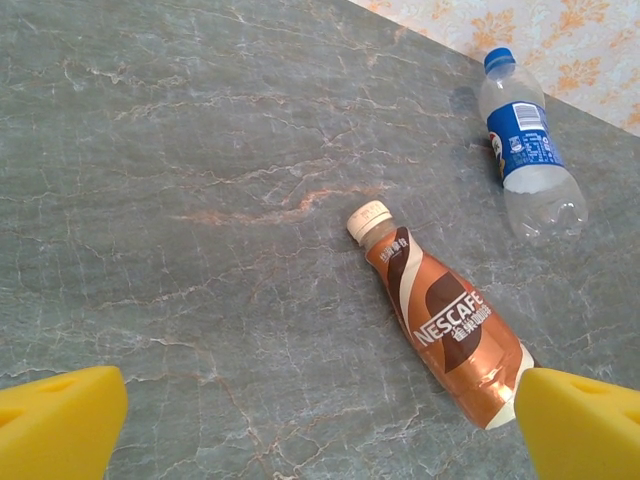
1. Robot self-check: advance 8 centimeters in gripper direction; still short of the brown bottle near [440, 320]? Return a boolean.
true
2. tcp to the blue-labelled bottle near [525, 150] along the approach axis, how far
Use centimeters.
That'd be 30.1 centimeters.
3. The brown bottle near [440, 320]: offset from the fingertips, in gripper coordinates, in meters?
The gripper should go 0.075 meters to the right, 0.079 meters down and 0.131 meters forward.
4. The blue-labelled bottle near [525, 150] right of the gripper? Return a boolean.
true
